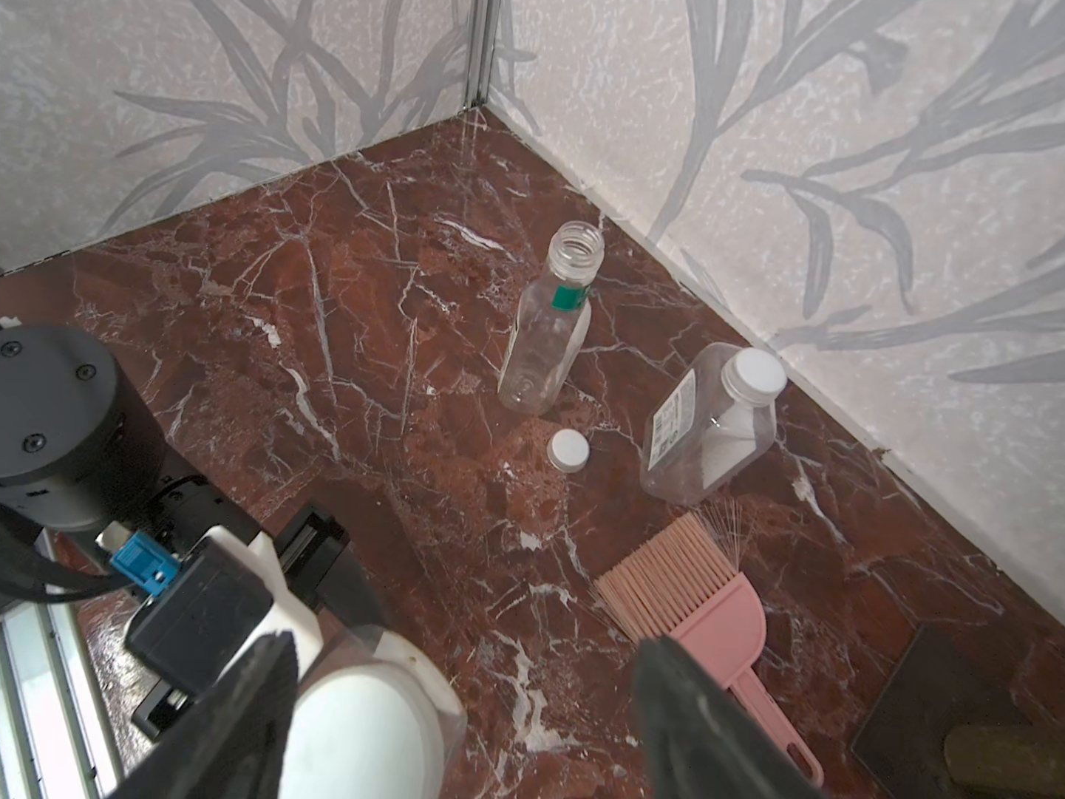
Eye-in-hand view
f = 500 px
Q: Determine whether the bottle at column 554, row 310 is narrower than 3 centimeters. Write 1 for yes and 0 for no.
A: 0
